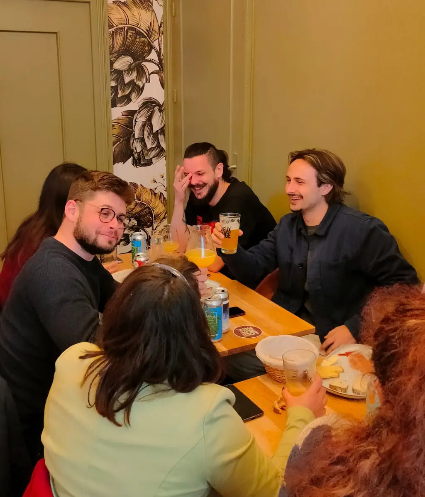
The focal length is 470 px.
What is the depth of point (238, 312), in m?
1.848
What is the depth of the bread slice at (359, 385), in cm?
131.2
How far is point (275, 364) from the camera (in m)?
1.479
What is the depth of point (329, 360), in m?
1.465
